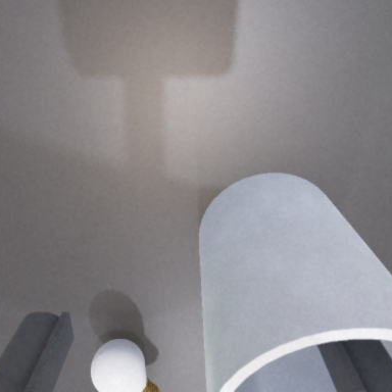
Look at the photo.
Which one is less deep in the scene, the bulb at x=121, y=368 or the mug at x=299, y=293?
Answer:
the mug
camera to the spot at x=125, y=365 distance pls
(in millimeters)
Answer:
180 millimeters
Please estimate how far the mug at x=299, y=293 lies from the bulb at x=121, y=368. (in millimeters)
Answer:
129 millimeters
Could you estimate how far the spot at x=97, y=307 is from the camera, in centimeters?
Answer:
19.1 centimeters
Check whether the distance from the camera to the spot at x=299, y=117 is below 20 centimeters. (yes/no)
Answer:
yes
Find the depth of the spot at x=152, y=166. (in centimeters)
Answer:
15.5 centimeters
